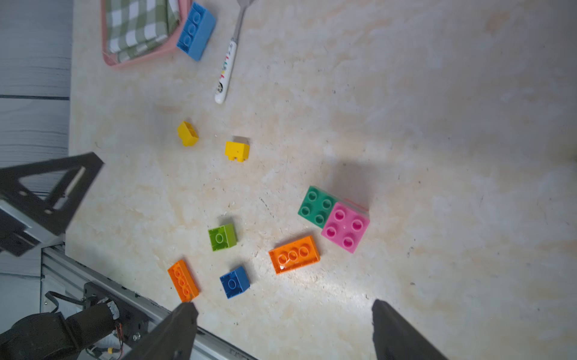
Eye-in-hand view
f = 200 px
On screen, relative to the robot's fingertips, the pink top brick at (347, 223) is higher.
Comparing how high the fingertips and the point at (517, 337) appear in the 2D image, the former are higher.
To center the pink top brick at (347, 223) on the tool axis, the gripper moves 0.059 m right and 0.025 m down.
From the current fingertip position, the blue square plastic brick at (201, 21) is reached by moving 0.115 m left, 0.157 m up and 0.276 m forward.
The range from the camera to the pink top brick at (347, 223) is 0.195 m.
